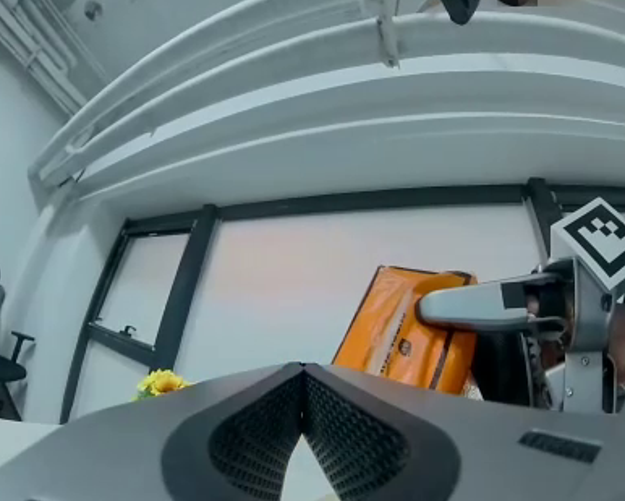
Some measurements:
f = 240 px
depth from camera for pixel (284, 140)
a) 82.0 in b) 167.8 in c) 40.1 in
c
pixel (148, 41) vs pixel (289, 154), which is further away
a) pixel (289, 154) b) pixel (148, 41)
b
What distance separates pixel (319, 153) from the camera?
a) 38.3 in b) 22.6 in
a
